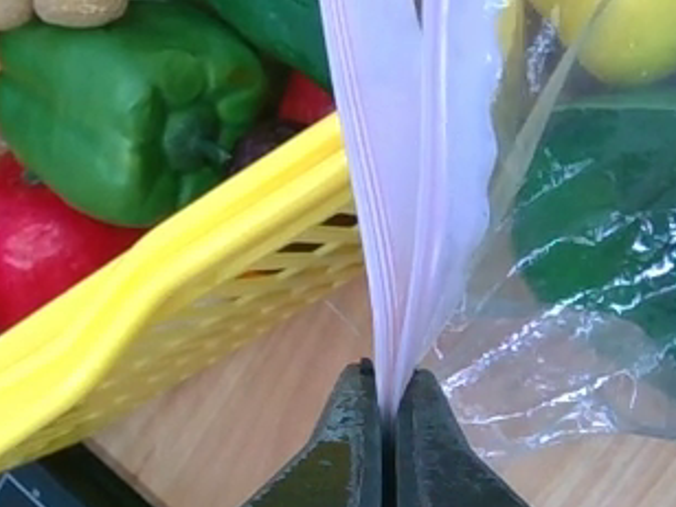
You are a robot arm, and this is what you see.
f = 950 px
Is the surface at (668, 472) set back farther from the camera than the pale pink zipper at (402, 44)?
Yes
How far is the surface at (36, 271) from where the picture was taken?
13.2 inches
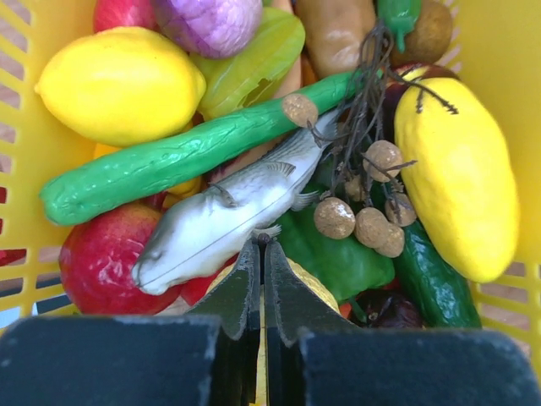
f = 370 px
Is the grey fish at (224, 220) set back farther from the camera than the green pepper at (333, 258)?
No
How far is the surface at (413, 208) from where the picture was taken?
8.8 inches
